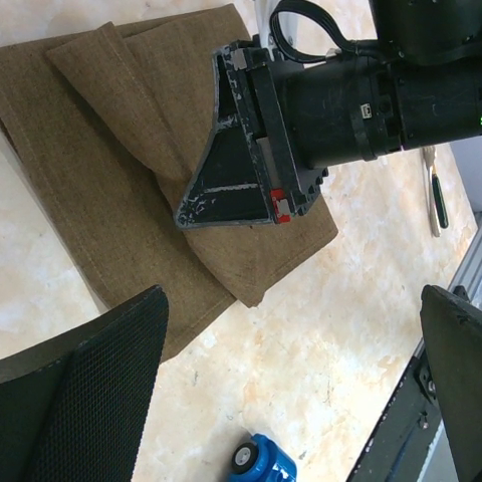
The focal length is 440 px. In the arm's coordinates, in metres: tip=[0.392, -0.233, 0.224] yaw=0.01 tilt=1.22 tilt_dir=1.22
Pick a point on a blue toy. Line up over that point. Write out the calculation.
Blue toy: at (253, 456)
Spot straight below the gripper: (84, 312)
Error right in the picture ≈ 0.142 m
Error up in the picture ≈ -0.115 m
Picture right, in the arm's axes = (cos(yaw), sin(yaw)) = (cos(0.01), sin(0.01)) = (1.000, 0.010)
Picture up, in the arm's axes = (-sin(yaw), cos(yaw)) = (-0.010, 1.000)
Move = error right × picture right + error up × picture up = 0.142 × (1.000, 0.010) + (-0.115) × (-0.010, 1.000) = (0.143, -0.114) m
New position = tip + move = (0.392, -0.233) + (0.143, -0.114) = (0.535, -0.347) m
Length of the move = √(0.143² + (-0.114)²) = 0.183 m
Lined up already (within 0.02 m)? 0.183 ≥ 0.02, so no
